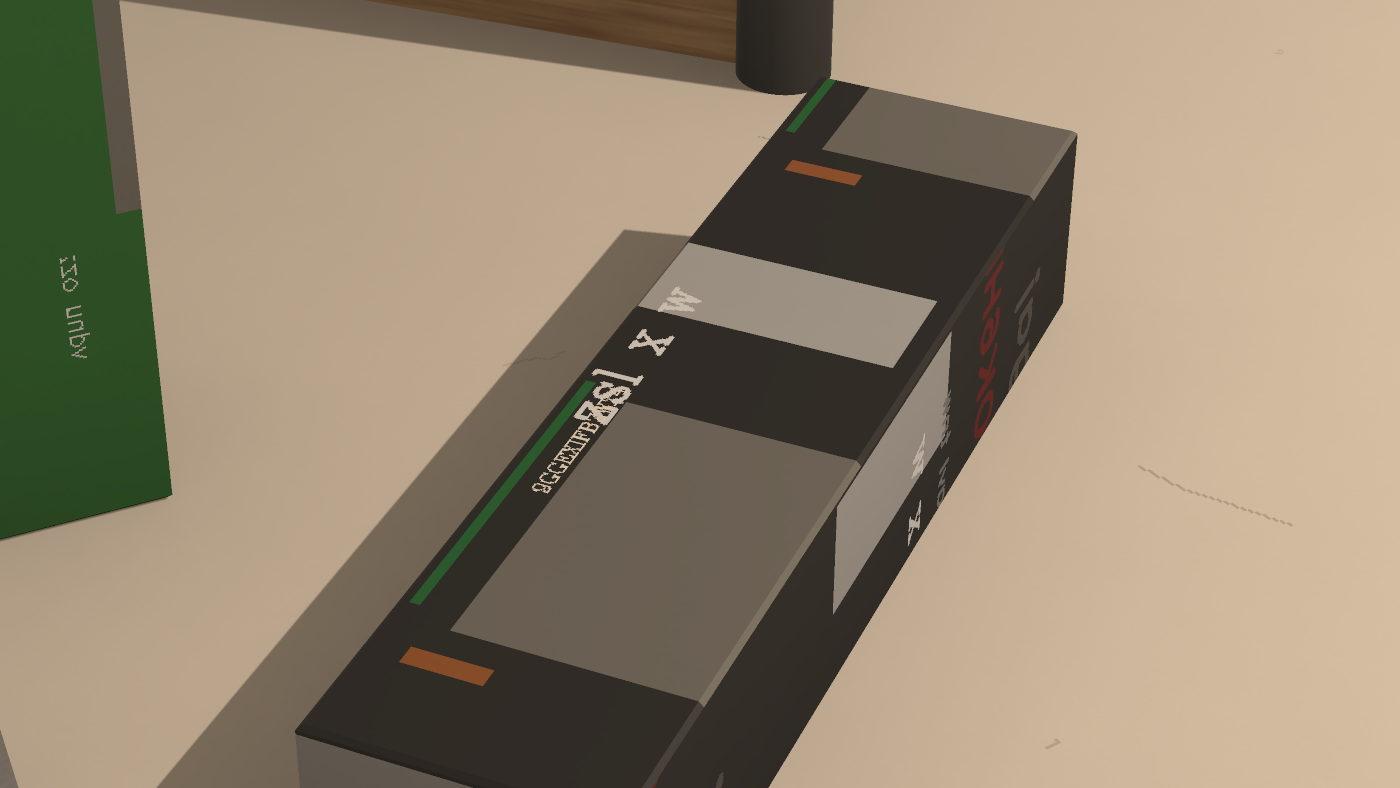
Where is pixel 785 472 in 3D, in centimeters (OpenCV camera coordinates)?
(1.3, 1.2, 47.7)

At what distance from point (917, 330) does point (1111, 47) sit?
17.0 centimetres

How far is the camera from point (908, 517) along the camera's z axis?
1.683 feet

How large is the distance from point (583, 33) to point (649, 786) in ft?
0.883

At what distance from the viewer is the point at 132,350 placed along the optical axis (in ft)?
1.681

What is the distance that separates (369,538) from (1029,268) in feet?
0.397

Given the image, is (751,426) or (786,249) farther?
(786,249)

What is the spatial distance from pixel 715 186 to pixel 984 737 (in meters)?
0.162

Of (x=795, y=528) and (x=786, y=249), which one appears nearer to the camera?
(x=795, y=528)

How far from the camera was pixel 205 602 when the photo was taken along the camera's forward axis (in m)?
0.509

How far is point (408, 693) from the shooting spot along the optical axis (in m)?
0.435

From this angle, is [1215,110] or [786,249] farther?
[1215,110]

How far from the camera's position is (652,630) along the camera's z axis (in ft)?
1.466

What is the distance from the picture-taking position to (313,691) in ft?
1.614

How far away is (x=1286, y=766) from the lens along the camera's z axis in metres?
0.480

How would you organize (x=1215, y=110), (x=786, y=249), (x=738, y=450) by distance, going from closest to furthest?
(x=738, y=450) → (x=786, y=249) → (x=1215, y=110)

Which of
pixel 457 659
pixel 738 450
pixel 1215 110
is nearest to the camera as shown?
pixel 457 659

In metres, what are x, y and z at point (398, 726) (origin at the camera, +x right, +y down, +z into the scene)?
(-0.040, 0.044, 0.430)

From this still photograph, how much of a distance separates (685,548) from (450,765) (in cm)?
5.6

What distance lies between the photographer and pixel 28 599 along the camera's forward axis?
0.510 metres

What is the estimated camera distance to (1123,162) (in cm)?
62.1

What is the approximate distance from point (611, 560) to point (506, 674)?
29 mm

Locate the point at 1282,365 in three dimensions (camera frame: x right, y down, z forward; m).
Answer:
(0.102, -0.005, 0.566)
